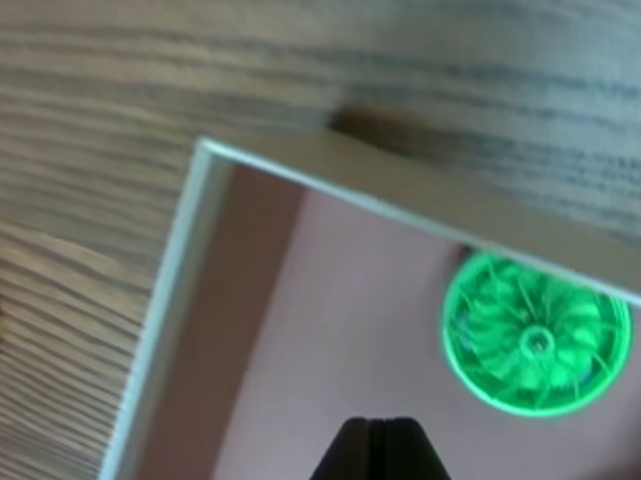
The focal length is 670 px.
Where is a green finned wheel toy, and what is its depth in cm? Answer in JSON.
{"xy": [534, 330], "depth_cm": 18.3}
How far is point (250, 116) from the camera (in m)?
0.213
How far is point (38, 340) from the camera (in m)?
0.235
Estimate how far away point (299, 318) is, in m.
0.217
